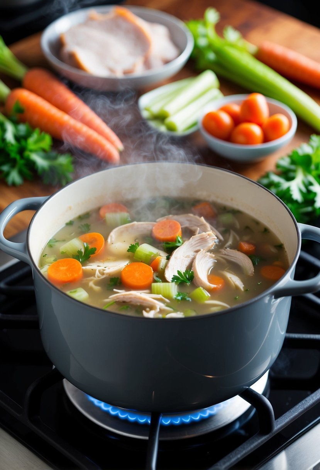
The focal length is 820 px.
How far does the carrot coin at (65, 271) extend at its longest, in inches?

Approx. 1.3 in.

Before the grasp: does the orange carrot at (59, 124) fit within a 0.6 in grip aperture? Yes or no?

No.

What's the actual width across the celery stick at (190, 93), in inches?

Approx. 0.8 in.

